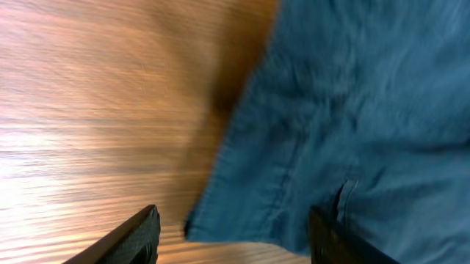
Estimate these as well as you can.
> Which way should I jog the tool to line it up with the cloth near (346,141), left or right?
I'm going with right.
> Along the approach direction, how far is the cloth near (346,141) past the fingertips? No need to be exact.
Around 6 centimetres to go.
